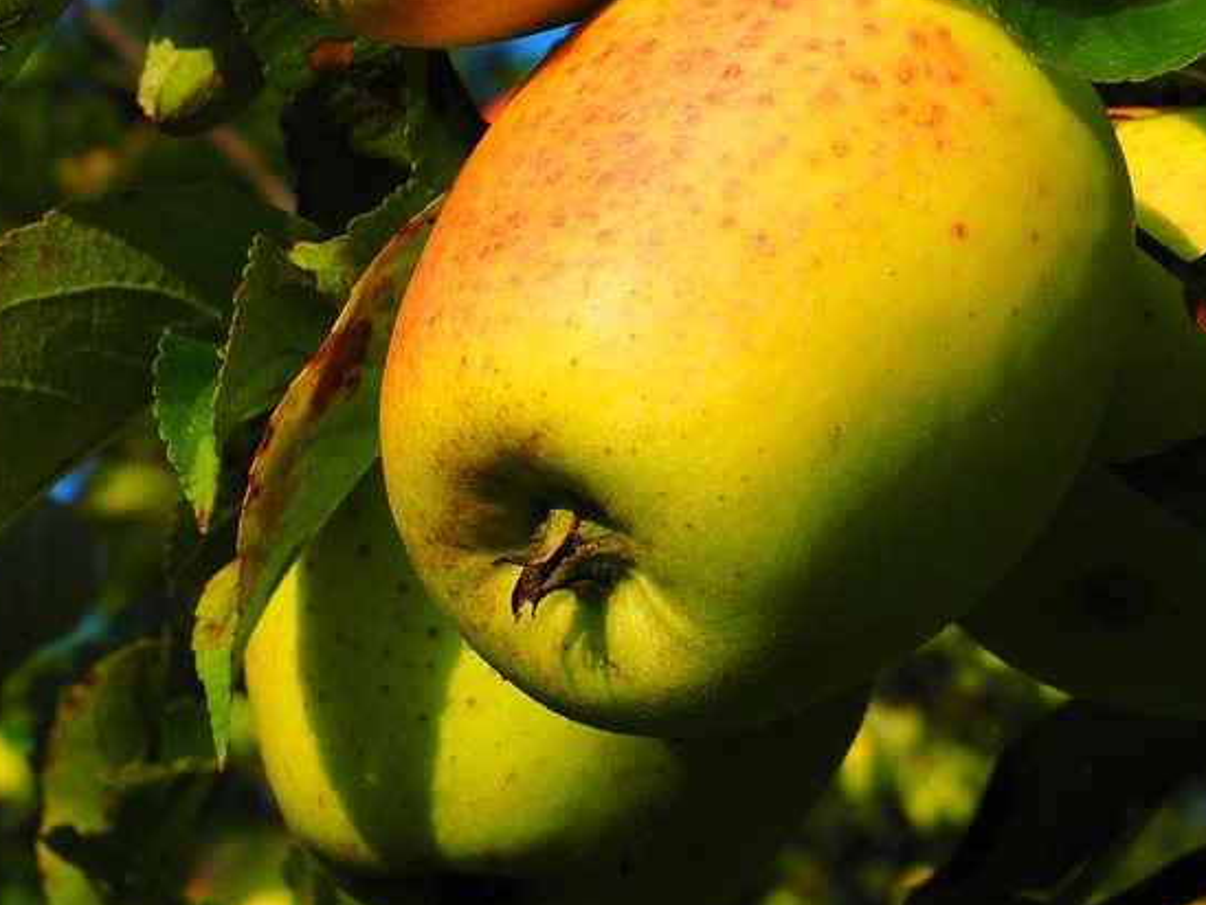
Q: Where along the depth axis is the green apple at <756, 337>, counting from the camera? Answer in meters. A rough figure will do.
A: 0.30
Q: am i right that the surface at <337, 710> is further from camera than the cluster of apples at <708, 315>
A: Yep.
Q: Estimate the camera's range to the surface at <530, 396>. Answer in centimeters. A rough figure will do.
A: 30
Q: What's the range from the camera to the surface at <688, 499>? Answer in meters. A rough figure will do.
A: 0.30
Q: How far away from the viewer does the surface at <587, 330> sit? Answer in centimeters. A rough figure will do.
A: 30
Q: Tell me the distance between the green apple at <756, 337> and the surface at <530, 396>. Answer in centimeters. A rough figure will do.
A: 2
